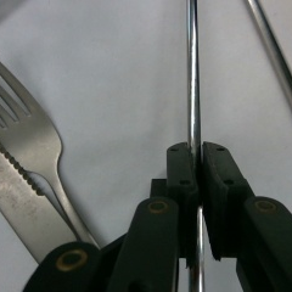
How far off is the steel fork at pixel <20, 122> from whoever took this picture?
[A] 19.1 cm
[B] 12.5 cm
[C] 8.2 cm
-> B
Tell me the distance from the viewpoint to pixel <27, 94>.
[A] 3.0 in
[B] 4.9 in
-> B
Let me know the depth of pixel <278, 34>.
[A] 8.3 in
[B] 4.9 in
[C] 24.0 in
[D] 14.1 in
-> B
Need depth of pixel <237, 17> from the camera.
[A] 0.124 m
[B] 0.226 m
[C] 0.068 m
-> A
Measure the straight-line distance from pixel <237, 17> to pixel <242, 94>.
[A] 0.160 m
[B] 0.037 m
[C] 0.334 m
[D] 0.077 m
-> B
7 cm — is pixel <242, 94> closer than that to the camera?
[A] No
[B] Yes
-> A
